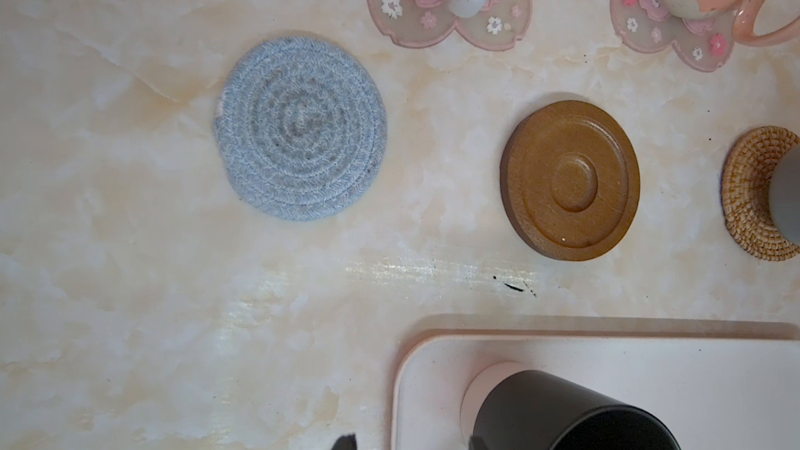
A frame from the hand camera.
breadth of the woven coaster at column 299, row 126: 4.1 inches
camera-nearest of the woven coaster at column 299, row 126 and the rattan coaster at column 751, row 192: the woven coaster
